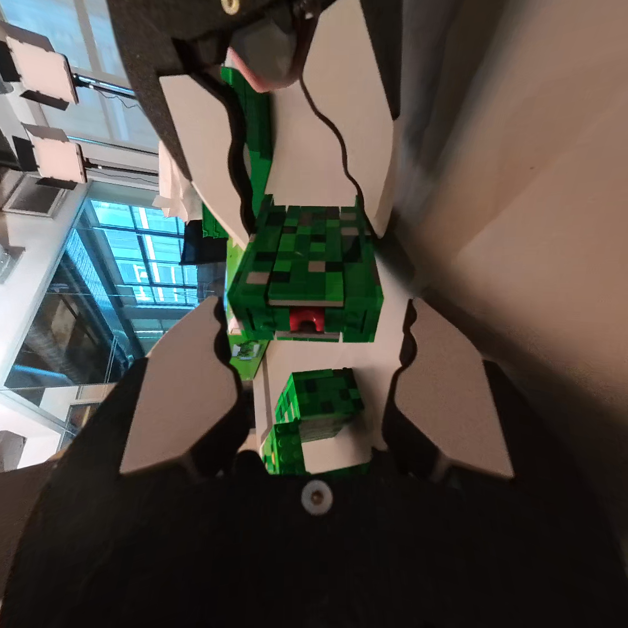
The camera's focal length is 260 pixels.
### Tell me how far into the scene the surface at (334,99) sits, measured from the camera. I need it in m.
0.105 metres

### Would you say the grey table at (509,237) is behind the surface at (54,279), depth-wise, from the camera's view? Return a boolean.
false

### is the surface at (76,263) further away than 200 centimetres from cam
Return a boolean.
true

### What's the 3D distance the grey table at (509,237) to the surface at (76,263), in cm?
521.0 centimetres

